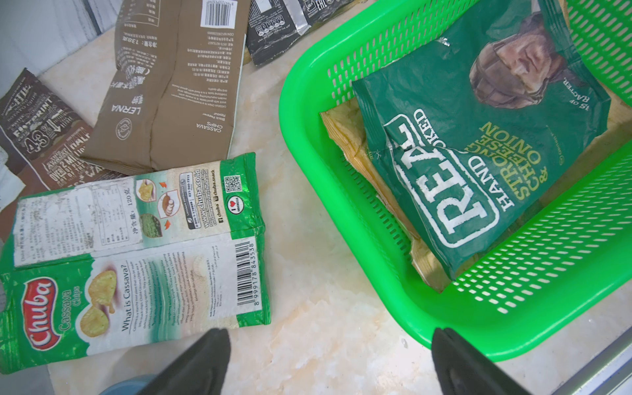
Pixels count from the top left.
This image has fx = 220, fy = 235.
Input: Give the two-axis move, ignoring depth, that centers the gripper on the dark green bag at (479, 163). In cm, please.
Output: 13.5 right / 3.3 up
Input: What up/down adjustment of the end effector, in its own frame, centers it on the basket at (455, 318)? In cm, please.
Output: 5.4 down
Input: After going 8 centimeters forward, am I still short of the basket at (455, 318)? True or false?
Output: False.
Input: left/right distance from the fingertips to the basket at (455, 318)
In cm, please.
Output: 9.8 right
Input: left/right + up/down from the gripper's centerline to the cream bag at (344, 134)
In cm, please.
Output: 2.3 right / 4.8 up
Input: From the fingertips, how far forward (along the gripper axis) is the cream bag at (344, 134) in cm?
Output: 16.9
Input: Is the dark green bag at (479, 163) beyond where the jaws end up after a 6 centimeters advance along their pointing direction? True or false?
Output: True.
